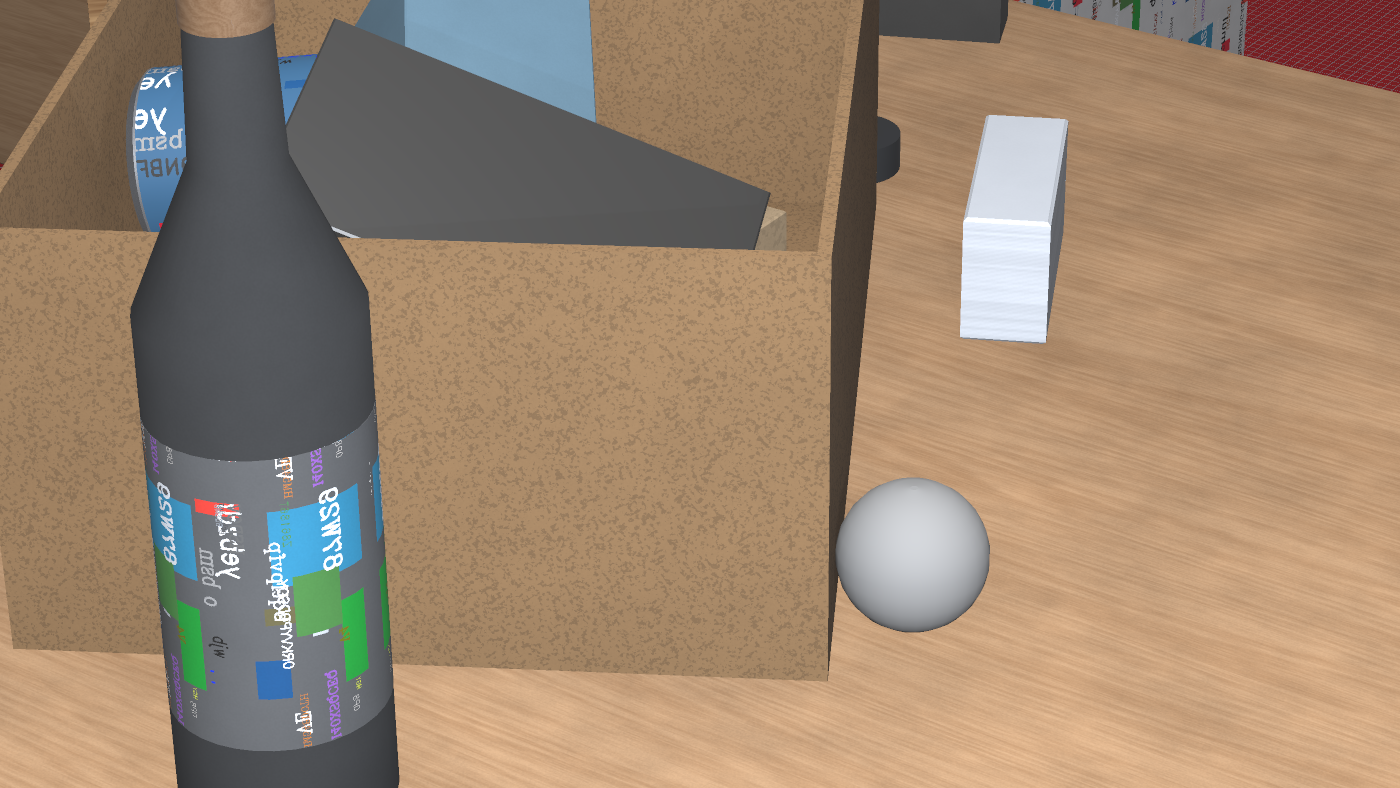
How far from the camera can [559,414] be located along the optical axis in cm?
119.4

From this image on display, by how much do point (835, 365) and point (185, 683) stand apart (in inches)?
10.07

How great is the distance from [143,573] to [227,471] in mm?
173

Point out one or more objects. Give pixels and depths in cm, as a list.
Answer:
- block [1014,229]: 144.0 cm

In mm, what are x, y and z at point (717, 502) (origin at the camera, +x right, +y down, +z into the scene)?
(6, 38, 1206)

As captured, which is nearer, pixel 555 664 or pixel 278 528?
pixel 278 528

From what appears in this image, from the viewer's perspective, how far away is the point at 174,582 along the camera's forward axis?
3.657ft

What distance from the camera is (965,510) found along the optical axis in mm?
1245

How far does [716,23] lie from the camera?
1545 millimetres

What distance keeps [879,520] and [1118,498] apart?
150 mm

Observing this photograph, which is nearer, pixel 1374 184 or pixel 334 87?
pixel 334 87

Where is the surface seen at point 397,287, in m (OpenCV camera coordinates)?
(-0.104, -0.037, 1.176)

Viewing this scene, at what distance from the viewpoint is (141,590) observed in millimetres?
1245

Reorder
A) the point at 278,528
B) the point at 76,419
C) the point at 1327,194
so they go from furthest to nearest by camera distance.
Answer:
the point at 1327,194, the point at 76,419, the point at 278,528

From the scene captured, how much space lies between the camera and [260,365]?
106.4 centimetres

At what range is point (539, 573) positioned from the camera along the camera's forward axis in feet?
4.023

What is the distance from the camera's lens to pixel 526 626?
4.060 feet

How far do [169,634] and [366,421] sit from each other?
102 millimetres
